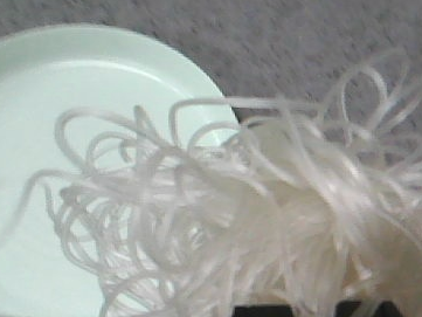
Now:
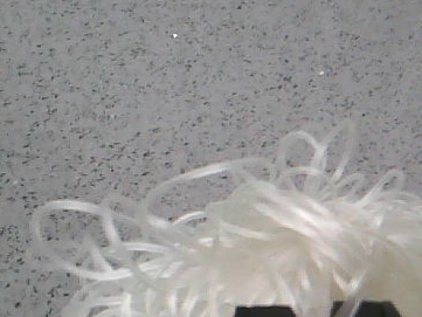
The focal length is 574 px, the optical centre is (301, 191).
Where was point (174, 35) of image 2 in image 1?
out of view
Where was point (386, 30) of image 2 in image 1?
out of view
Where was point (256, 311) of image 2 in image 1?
on the gripper
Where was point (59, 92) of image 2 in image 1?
out of view
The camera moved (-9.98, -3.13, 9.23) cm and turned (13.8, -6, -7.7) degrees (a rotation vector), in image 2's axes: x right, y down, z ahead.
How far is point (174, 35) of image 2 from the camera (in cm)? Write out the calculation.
Match in image 1: out of view, so can't triangulate
Depth: about 37.7 cm
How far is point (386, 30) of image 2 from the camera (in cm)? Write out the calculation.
Match in image 1: out of view, so can't triangulate
Depth: about 40.3 cm
